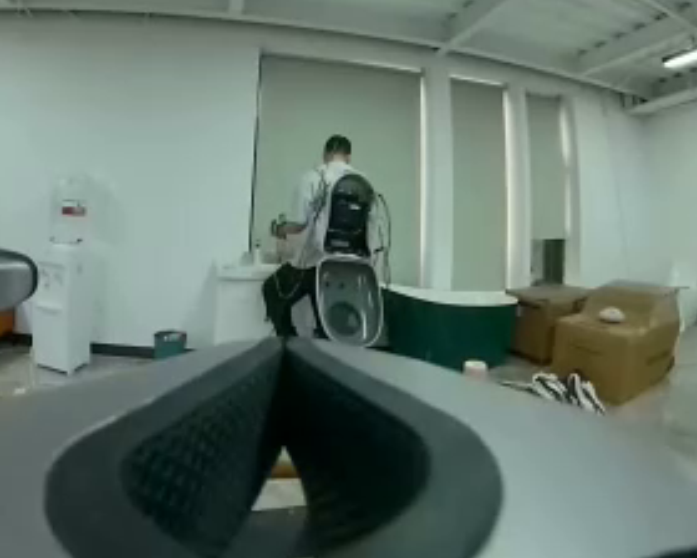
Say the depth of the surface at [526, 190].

Approximately 3.55m.

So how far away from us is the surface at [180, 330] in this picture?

Roughly 2.71m from the viewpoint.

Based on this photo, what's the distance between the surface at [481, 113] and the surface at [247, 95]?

2.27m or so.

